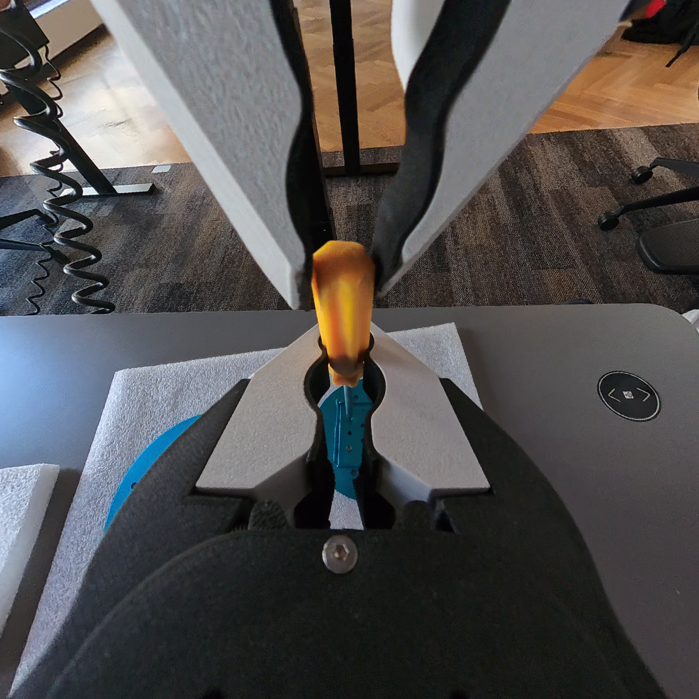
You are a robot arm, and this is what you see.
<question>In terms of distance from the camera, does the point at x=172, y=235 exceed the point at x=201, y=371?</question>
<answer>yes</answer>
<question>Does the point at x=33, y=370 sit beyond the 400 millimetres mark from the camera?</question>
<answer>no</answer>
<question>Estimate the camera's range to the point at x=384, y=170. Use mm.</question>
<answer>around 1524 millimetres</answer>
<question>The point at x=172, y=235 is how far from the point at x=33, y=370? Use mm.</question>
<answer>around 1473 millimetres</answer>
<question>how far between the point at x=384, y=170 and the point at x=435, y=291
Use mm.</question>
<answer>around 815 millimetres</answer>
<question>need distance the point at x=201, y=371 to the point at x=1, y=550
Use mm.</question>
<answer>around 149 millimetres</answer>
